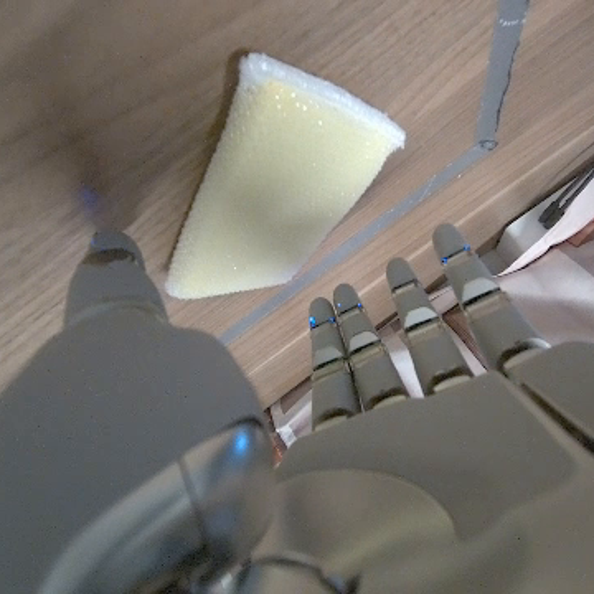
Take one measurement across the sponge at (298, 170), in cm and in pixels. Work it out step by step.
Actual span ≈ 9.7 cm
Opposite edges: (257, 287), (329, 83)
Span in pixels = √((329 − 257)² + (287 − 83)²) = 216 px
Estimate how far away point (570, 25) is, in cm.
19.0
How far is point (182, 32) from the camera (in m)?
0.10
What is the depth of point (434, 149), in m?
0.21
